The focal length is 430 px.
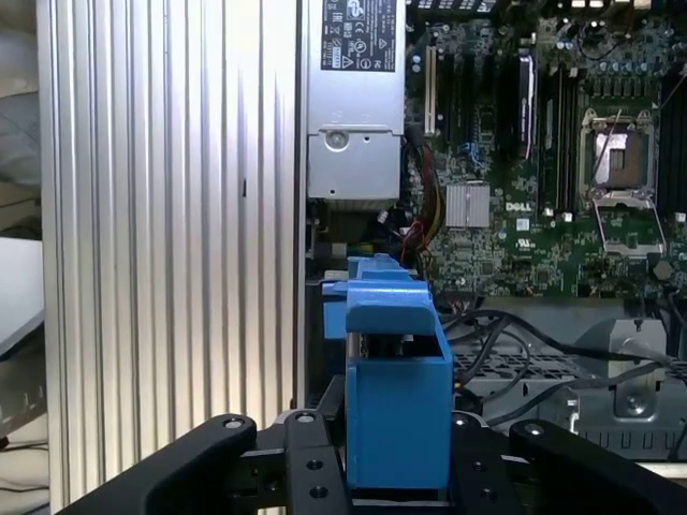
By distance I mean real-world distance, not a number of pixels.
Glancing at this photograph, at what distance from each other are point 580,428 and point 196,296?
0.39m

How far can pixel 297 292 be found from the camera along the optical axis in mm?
289

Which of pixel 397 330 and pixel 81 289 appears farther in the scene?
pixel 81 289

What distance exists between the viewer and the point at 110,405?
1.467 feet

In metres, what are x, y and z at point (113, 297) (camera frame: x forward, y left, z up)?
(0.447, 0.243, -0.037)

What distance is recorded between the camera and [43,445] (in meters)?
0.49

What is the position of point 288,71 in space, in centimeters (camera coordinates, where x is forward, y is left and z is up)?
(44.7, 5.8, 20.3)

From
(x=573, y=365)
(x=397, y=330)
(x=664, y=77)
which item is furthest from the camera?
(x=664, y=77)

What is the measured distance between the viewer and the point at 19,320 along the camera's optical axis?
53.4 cm

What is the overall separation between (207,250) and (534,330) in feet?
1.16

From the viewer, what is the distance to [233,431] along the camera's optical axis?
4.11 inches

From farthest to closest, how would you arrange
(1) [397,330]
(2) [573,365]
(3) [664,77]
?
(3) [664,77] > (2) [573,365] > (1) [397,330]

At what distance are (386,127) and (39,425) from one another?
504 millimetres

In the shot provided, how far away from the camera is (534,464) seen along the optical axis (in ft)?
0.33

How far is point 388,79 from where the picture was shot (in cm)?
28.6

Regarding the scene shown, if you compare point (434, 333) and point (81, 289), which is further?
point (81, 289)

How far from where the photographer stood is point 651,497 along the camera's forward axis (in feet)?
0.26

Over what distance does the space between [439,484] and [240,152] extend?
40.9cm

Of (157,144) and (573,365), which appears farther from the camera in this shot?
(157,144)

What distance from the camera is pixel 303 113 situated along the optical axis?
282mm

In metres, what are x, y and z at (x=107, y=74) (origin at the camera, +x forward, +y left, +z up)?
(0.441, 0.246, 0.198)

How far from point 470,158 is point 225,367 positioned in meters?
0.34

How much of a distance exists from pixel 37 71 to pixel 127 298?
287 mm
